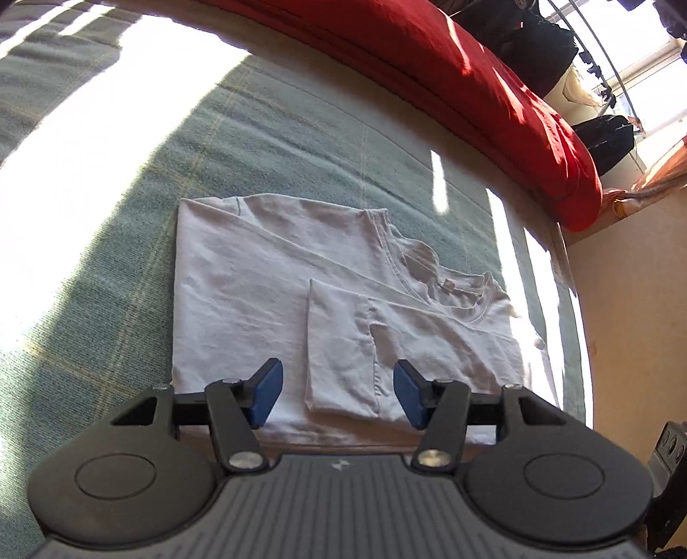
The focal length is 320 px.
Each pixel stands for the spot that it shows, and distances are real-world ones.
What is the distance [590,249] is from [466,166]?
1.636 meters

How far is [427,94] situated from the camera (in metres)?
0.476

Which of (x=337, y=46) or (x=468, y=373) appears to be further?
(x=337, y=46)

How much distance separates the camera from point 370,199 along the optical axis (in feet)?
1.042

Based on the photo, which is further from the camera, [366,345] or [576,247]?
[576,247]

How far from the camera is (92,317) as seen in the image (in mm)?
145

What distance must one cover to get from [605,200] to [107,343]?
7.520 ft

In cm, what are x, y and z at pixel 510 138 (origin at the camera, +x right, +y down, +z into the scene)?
(35.1, -31.3, 54.0)

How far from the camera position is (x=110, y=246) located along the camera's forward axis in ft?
0.542

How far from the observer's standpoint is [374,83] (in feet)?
1.447

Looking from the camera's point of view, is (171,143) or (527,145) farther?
(527,145)

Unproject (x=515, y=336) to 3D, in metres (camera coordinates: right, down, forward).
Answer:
(0.232, 0.061, 0.376)

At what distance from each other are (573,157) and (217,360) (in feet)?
3.017

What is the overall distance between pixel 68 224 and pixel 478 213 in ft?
1.635

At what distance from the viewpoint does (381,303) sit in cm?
26.2

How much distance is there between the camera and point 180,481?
47mm

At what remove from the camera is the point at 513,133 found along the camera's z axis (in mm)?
530
